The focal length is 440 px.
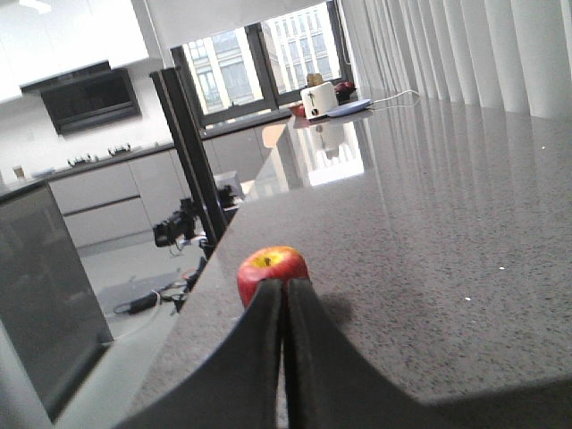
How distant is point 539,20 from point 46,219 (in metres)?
2.140

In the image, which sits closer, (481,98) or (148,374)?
(148,374)

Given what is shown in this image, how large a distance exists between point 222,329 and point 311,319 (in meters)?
0.364

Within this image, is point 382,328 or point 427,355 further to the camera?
point 382,328

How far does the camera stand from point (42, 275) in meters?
2.032

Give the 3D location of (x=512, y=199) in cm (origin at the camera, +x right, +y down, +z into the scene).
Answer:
(28.4, 0.0, 55.2)

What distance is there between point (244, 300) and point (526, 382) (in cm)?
22.0

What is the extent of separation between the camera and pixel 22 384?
1.784 m

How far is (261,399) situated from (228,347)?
21 mm

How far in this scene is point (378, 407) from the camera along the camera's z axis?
6.7 cm

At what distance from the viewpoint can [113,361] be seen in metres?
2.228

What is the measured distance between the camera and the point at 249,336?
89 millimetres

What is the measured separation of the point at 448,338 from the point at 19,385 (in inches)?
78.30

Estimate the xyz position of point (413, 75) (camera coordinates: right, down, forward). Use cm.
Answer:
(61.6, -59.5, 210.9)

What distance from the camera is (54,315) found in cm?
204.0

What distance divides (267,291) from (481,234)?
0.429 metres

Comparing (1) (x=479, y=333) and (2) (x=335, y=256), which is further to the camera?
(2) (x=335, y=256)

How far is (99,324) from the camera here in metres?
2.375

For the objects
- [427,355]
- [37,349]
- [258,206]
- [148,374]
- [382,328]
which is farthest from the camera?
[37,349]

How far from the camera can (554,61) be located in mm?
859

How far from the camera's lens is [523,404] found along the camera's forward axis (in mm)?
267

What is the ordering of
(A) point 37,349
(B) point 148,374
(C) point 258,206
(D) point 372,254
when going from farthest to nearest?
1. (A) point 37,349
2. (C) point 258,206
3. (D) point 372,254
4. (B) point 148,374

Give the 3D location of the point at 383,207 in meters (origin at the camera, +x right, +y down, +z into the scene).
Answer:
(0.150, 0.012, 0.662)
